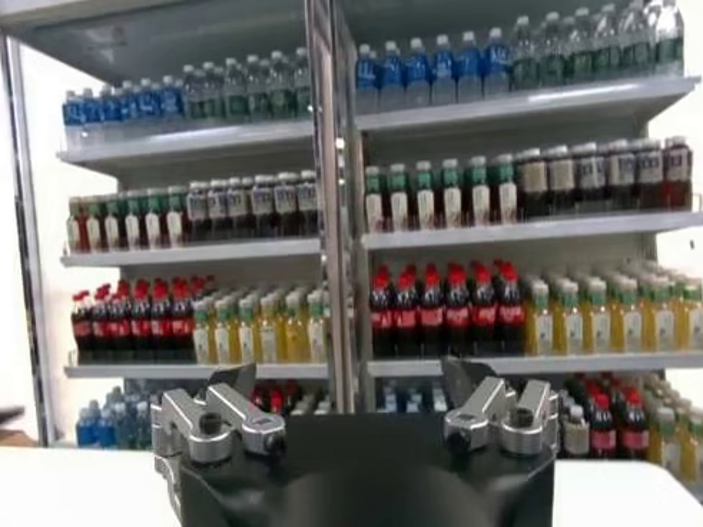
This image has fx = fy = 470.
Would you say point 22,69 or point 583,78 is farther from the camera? Point 22,69 sits farther back.
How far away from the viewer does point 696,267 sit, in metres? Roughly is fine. Point 696,267 sits about 1.5 m away.
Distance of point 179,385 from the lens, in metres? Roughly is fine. About 1.7 m.
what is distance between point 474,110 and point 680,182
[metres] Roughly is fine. ~0.6 m
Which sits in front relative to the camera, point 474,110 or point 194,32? I'd say point 474,110.
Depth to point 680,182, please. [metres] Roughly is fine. The depth is 1.2 m.
